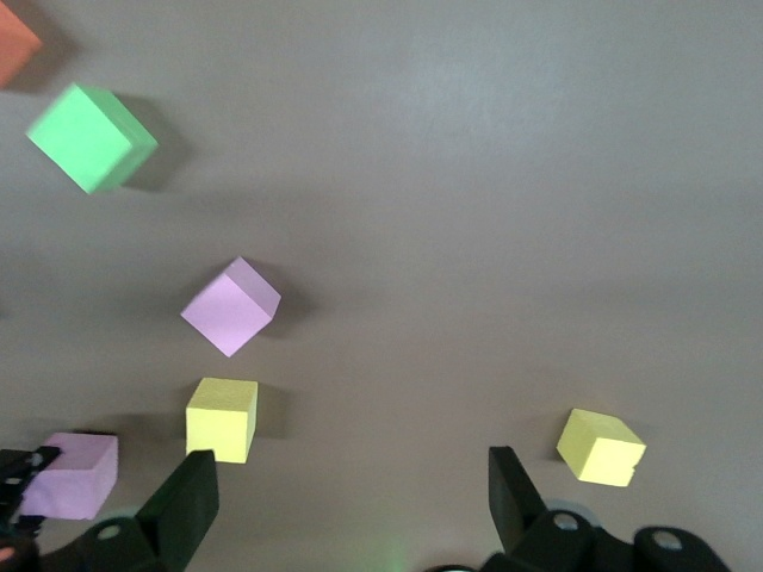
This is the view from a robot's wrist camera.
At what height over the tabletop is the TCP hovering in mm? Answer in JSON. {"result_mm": 331}
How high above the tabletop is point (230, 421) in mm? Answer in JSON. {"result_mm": 64}
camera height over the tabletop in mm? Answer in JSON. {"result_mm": 468}
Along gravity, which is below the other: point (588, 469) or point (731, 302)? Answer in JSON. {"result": "point (731, 302)"}
